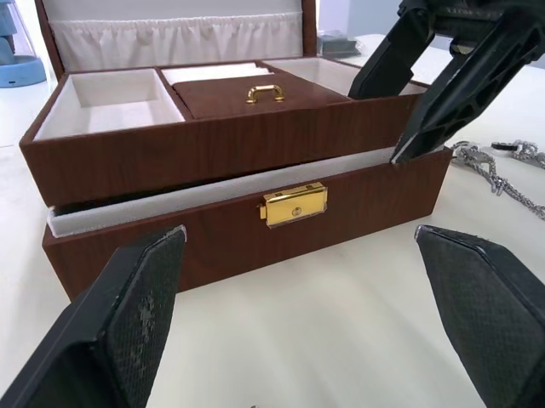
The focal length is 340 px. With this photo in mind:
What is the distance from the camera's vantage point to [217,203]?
0.157 meters

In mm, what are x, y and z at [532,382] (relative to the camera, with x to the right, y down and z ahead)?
(48, 33, 61)

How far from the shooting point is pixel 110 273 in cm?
6.8

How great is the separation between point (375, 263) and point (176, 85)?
0.559ft

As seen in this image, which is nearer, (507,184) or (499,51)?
(499,51)

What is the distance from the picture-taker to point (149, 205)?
0.481ft

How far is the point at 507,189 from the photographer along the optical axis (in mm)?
254

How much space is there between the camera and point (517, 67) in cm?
13.8

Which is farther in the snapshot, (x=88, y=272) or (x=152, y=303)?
(x=88, y=272)

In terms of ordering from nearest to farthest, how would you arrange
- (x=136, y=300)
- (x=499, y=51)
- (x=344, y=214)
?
(x=136, y=300), (x=499, y=51), (x=344, y=214)

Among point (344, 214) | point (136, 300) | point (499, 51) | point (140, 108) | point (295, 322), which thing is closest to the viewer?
point (136, 300)

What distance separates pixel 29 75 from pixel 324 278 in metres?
0.595

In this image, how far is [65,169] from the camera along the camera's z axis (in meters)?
0.127

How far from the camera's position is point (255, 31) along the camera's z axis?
0.308 m

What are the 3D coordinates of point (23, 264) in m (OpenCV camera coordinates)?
(-0.148, 0.036, 0.195)

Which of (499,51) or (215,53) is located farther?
(215,53)

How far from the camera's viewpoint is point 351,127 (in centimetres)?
17.0

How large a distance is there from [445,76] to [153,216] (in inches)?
5.52

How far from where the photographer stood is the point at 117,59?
0.271 meters

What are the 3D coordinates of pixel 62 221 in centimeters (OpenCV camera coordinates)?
(-8.7, 0.7, 13.6)

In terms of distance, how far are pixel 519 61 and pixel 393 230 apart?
0.114 metres

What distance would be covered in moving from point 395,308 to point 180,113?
0.149 meters
